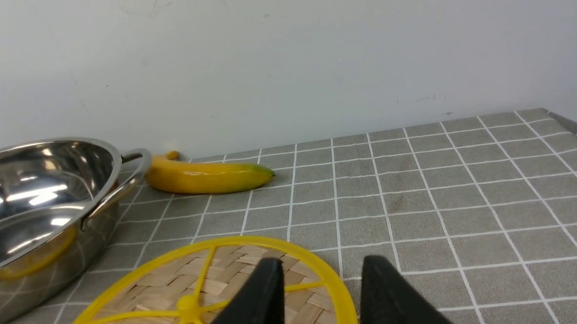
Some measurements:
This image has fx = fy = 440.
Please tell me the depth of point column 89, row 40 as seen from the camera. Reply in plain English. Around 53.4cm.
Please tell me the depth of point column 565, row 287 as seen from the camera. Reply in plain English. Estimated at 31.0cm.
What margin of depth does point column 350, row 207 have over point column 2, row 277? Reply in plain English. Around 9.8cm deeper.
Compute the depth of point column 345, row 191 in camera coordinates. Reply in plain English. I'd estimate 46.7cm.
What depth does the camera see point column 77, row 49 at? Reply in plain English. 54.0cm or so.
